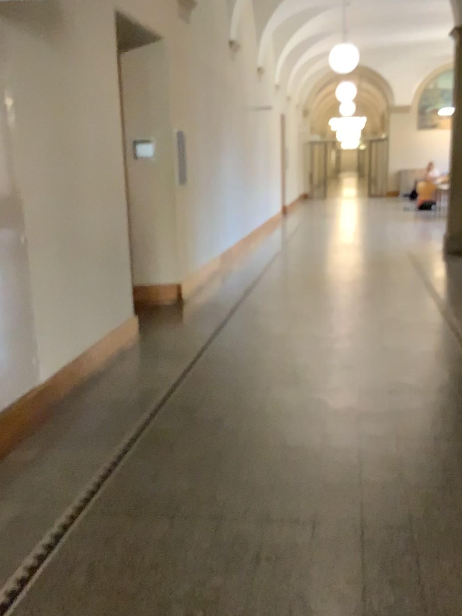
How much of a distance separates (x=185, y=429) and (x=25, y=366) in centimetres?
101

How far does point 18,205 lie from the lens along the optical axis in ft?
13.4

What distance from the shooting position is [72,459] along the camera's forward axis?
3693 millimetres

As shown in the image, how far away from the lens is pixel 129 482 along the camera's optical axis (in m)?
3.41

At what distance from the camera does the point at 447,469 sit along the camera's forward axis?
345 cm

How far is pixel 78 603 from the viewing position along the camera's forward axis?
2.48 m

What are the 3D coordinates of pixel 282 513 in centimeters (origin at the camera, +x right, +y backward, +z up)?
(22, -308, -88)

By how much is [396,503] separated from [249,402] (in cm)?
151

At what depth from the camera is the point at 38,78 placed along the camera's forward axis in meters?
4.37

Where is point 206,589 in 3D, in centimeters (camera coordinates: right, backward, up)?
(-9, -253, -100)

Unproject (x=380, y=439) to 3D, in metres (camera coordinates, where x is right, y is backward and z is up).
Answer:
(0.80, -3.84, -0.71)

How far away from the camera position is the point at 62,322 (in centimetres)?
472

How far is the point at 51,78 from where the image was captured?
180 inches

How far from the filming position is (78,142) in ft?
16.5

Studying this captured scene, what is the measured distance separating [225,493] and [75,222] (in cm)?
243
